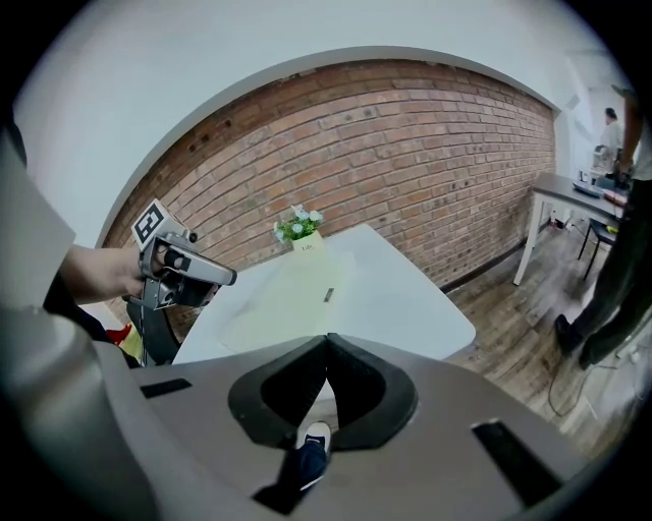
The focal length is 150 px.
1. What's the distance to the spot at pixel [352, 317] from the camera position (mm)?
303 mm.
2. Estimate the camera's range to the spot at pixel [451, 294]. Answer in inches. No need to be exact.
38 in.
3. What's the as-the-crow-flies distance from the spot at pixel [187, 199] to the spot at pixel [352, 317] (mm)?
845 mm.
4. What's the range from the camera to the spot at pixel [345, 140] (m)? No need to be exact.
0.53 m.
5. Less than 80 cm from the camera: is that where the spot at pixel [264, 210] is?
Yes.
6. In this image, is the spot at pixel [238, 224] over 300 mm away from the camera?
Yes.
